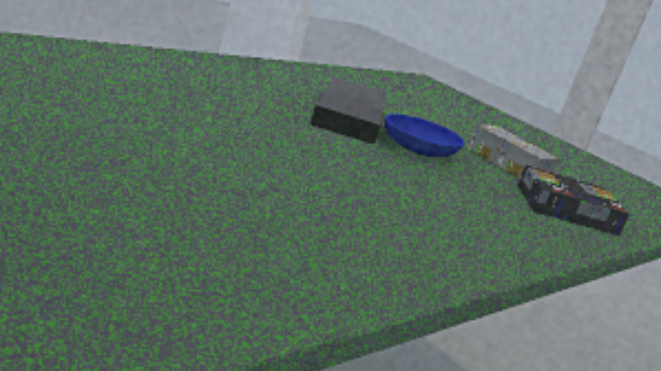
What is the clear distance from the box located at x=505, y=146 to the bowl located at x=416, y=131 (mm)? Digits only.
68
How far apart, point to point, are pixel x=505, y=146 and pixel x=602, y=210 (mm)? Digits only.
229
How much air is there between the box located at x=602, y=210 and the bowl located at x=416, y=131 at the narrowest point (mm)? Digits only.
106
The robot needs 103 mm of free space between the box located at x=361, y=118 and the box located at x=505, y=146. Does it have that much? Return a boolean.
True
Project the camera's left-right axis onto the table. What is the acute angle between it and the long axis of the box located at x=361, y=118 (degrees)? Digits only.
83
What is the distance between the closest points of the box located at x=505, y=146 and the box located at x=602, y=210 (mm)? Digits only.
26
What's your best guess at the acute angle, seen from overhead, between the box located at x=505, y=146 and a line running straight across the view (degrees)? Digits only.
54
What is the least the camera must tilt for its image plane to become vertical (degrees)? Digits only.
20
